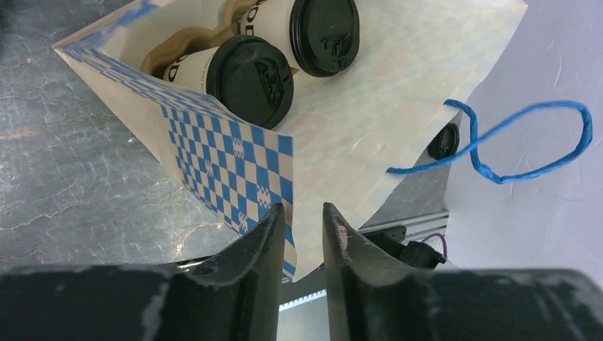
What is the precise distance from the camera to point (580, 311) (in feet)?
0.100

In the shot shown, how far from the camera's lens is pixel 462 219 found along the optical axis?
2.683 ft

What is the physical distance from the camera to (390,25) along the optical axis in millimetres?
319

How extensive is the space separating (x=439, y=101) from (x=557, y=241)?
65.1 cm

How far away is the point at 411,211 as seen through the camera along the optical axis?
2.388 feet

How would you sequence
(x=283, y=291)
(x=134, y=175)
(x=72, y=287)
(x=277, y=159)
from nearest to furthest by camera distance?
1. (x=72, y=287)
2. (x=277, y=159)
3. (x=134, y=175)
4. (x=283, y=291)

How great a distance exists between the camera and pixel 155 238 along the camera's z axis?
38.0 centimetres

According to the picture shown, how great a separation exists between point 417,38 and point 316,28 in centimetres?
9.9

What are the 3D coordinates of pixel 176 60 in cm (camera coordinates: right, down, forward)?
(-13.1, -11.2, 30.7)

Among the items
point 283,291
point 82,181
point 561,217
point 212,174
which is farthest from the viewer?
point 561,217

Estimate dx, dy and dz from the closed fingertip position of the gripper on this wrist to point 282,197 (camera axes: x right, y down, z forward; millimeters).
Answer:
(-10, -6, 1)

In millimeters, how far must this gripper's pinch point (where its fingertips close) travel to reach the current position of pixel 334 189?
70

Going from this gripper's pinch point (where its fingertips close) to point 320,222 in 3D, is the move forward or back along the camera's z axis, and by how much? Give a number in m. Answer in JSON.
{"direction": "forward", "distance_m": 0.050}

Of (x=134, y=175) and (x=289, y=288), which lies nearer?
(x=134, y=175)

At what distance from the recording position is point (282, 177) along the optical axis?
0.468 feet

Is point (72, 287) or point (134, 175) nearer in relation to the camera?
point (72, 287)

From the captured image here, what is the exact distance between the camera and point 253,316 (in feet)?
0.227

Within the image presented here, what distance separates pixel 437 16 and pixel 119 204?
380 millimetres

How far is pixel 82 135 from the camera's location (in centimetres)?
31.1

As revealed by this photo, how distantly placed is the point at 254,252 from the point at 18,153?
32.5 cm

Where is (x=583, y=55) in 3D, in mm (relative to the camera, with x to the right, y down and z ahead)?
(560, -236, 616)

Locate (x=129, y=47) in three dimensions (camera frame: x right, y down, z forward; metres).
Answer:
(-0.177, -0.123, 0.303)

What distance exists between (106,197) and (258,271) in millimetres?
334

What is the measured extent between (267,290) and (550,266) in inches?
32.01

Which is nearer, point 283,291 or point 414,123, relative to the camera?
point 414,123

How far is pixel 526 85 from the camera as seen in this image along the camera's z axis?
692 millimetres

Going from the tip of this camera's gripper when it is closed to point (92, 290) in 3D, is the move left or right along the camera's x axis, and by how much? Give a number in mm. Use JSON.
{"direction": "left", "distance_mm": 21}
